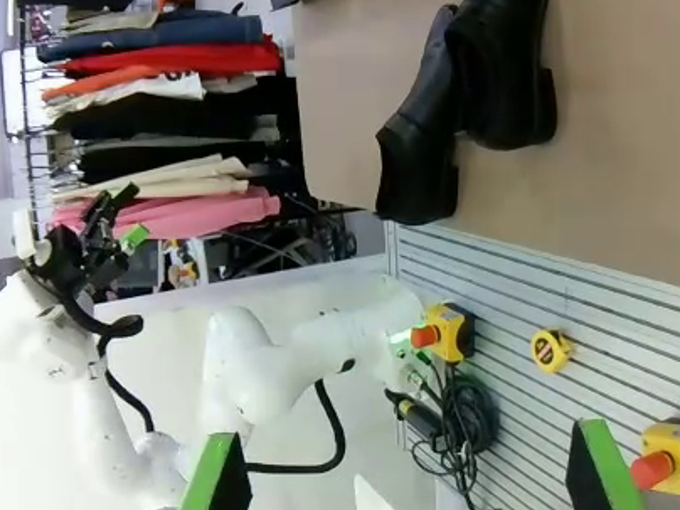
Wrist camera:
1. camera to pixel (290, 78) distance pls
Approx. 2.19 m
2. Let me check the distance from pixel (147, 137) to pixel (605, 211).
Approx. 1.66 m
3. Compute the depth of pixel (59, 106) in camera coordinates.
Approx. 1.78 m
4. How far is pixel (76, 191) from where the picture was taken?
Approx. 1.86 m
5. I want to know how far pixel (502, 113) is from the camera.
Approx. 0.55 m
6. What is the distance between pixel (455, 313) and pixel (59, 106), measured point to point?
Approx. 1.45 m
